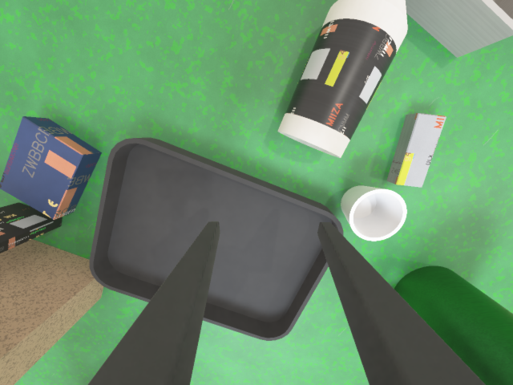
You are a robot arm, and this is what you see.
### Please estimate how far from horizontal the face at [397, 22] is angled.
26 deg

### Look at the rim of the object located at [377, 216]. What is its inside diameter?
1.7 inches

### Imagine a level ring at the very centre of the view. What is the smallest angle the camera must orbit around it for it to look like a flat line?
74 deg

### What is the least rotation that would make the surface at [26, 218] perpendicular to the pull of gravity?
90 deg

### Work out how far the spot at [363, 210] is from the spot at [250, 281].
6.1 inches

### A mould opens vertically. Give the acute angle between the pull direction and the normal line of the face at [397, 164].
89 deg

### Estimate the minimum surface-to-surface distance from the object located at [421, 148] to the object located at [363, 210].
0.5 inches

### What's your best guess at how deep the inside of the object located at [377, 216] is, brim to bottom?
1.3 inches

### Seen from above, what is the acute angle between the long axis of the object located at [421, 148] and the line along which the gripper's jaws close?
84 deg

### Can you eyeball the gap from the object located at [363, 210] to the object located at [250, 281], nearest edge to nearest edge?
0.3 inches

